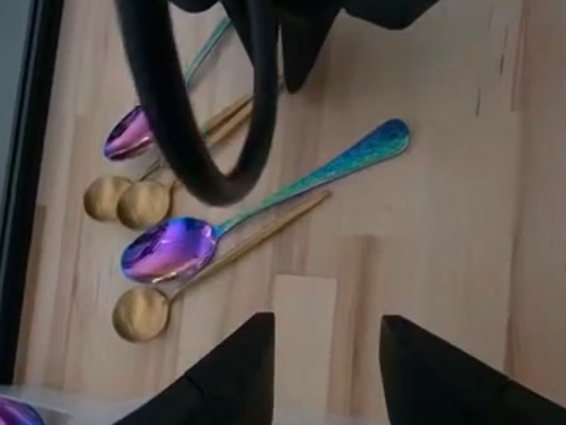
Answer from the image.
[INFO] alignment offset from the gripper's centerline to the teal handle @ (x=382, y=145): 4.2 cm right, then 1.5 cm up
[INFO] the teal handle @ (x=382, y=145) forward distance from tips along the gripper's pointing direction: 19.9 cm
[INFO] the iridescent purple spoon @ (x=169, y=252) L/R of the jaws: left
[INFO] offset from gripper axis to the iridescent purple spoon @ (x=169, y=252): 9.0 cm left, then 5.7 cm down
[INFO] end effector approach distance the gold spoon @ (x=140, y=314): 22.0 cm
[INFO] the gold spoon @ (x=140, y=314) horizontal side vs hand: left
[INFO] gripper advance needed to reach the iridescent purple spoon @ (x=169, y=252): 21.7 cm
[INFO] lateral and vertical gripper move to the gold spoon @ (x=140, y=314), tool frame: 11.4 cm left, then 10.3 cm down
